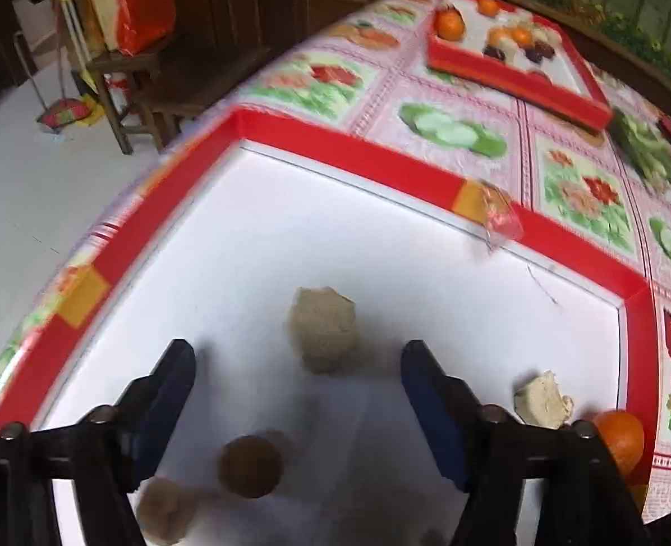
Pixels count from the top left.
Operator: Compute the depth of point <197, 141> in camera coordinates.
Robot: 14.9 cm.
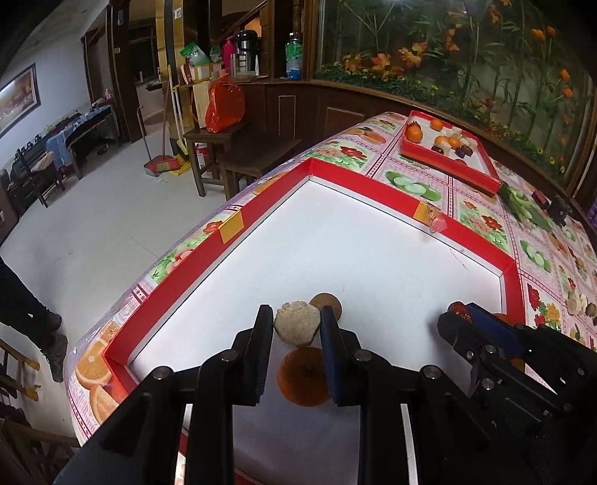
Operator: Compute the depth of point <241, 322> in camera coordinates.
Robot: 14.4 cm.
